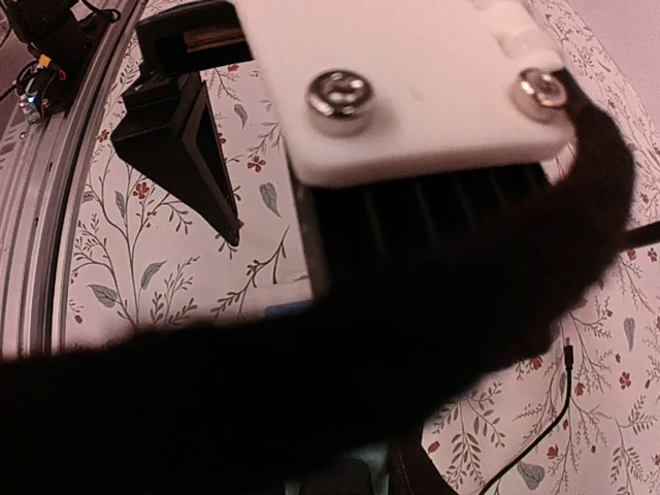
How far does the camera sit from the spot at pixel (85,114) in millimeters?
302 mm.

At what distance from the camera does the spot at pixel (547,14) appear in millimeters?
403 mm.

Let me know whether the spot at pixel (600,65) is farther from the camera than 170 mm.
Yes.

